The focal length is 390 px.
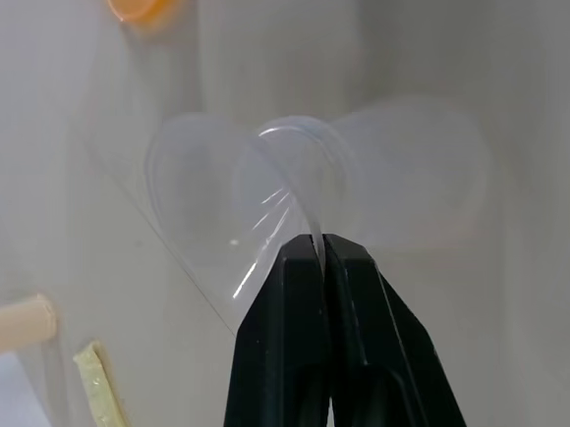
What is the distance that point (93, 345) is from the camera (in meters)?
0.485

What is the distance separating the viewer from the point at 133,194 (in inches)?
14.35

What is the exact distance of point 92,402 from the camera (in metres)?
0.492

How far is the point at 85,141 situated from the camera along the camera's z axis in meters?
0.439

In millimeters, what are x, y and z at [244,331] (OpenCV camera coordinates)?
(-7, 20, 66)

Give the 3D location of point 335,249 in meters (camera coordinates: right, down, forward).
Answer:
(0.010, 0.008, 0.080)

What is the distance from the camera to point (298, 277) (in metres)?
0.070

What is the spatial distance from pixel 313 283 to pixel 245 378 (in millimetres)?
20

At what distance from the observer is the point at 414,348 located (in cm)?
6.1

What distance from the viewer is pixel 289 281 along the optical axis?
0.070 metres

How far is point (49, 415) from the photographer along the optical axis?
0.565 m

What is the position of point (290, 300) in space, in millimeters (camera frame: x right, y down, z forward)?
(1, 15, 66)

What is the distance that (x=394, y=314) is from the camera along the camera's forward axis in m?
0.065
